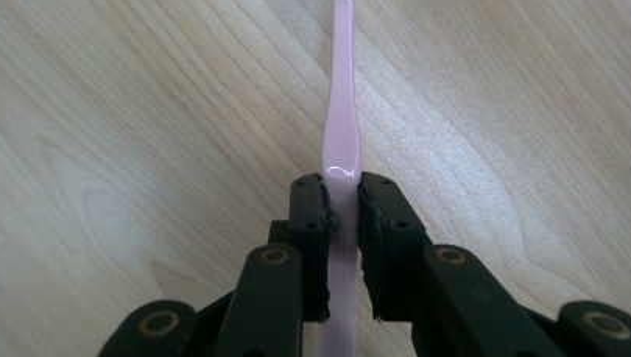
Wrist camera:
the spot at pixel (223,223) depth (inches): 5.7
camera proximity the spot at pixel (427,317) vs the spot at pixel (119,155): spot at pixel (427,317)
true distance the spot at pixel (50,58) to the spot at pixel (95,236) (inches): 3.1
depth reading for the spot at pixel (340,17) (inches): 5.3
